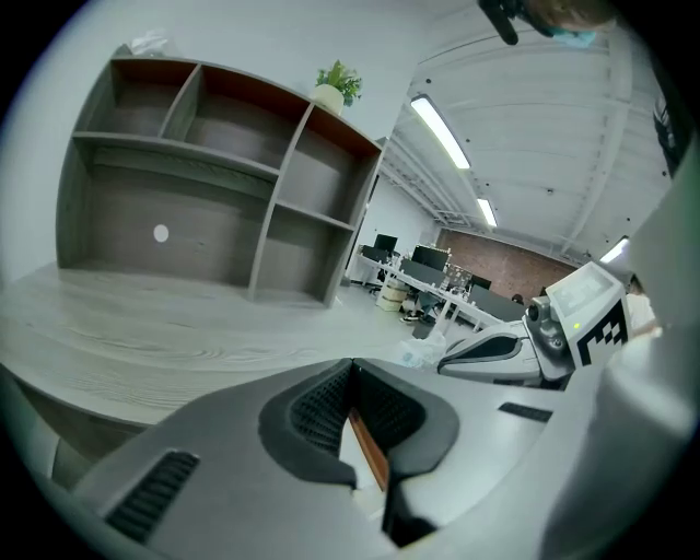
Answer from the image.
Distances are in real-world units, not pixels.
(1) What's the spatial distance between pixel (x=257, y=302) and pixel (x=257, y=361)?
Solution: 8.6 inches.
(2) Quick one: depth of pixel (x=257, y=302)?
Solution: 16.3 inches.
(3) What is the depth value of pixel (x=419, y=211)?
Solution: 177.0 inches.
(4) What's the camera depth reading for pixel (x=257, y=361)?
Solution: 9.4 inches.
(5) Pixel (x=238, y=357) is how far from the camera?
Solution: 9.0 inches.
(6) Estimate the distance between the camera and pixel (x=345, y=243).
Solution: 20.6 inches.
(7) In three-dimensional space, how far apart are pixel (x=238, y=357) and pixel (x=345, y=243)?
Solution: 16.5 inches.
